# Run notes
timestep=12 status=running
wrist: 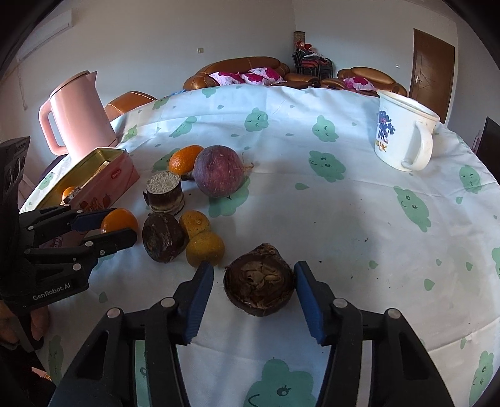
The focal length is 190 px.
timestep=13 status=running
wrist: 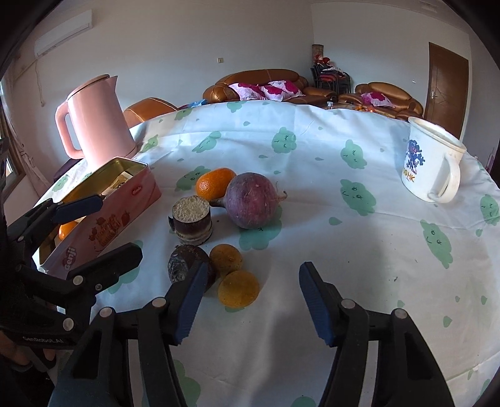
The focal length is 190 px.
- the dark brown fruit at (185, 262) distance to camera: 125 mm
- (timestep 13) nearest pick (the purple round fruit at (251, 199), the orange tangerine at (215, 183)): the purple round fruit
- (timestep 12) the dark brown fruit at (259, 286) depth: 101 mm
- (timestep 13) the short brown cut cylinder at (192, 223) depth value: 156 mm
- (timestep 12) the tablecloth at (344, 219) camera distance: 158 mm
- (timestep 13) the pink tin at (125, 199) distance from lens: 196 mm
